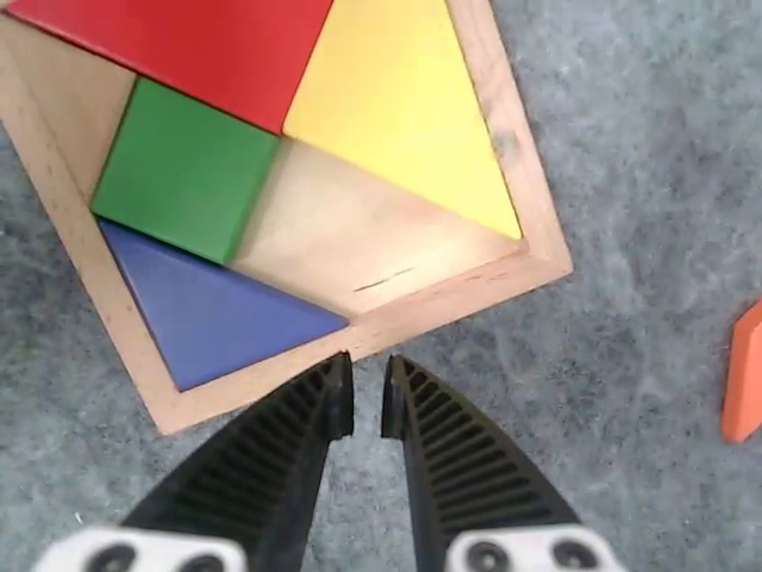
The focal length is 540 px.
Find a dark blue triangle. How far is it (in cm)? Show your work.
Pixel: (214, 317)
Endpoints: (176, 385), (224, 268)
Size in the image = √((224 - 176)² + (385 - 268)²) = 126 px
Physical size ≈ 3.4 cm
Distance = focal length · physical size / size in the image = 540 · 3.4 / 126 = 14.6 cm
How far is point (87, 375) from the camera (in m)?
0.15
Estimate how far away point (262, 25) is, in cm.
13.0
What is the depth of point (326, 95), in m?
0.13
